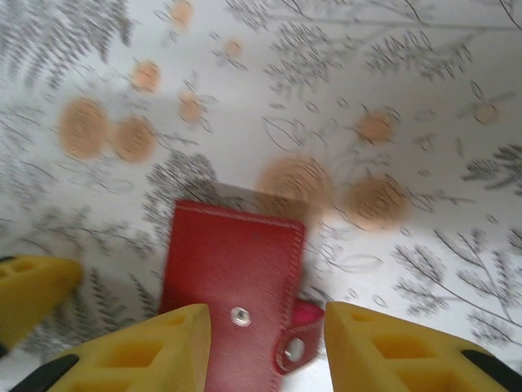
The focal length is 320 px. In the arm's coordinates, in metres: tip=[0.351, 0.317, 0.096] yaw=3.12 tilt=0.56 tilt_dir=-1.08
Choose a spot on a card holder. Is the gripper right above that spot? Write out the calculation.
Card holder: pixel (233, 260)
Where the gripper would land: (309, 269)
Gap right in the picture ≈ -0.035 m
Gap up in the picture ≈ 0.006 m
Picture right, in the arm's axes = (cos(yaw), sin(yaw)) = (cos(3.12), sin(3.12)) = (-1.000, 0.022)
Picture up, in the arm's axes = (-sin(yaw), cos(yaw)) = (-0.022, -1.000)
Move = gap right * picture right + gap up * picture up = -0.035 * (-1.000, 0.022) + 0.006 * (-0.022, -1.000) = (0.035, -0.007) m
Target = tip + move = (0.351, 0.317) + (0.035, -0.007) = (0.386, 0.310) m
Length of the move = sqrt(0.035^2 + (-0.007)^2) = 0.036 m
Lined up (within 0.02 m)? 0.036 >= 0.02, so no
